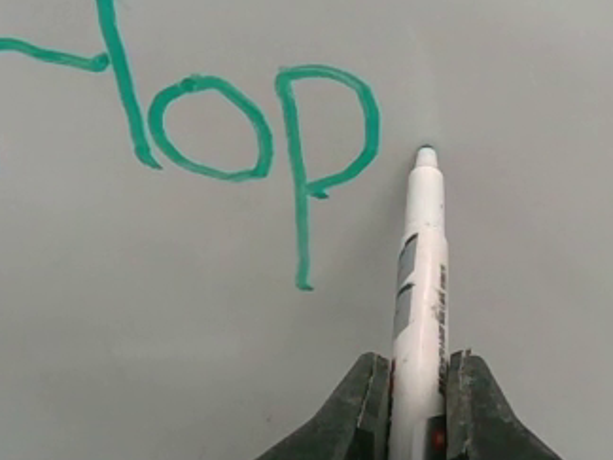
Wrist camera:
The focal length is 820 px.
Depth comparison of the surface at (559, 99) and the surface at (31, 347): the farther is the surface at (31, 347).
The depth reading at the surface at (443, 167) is 19.4 cm.
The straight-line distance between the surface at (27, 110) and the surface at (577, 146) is 12.5 cm.
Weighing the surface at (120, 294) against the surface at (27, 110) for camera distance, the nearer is the surface at (27, 110).
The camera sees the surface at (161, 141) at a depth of 19.9 cm.
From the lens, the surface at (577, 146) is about 18.6 cm away.
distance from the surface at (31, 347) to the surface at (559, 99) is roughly 16.0 cm
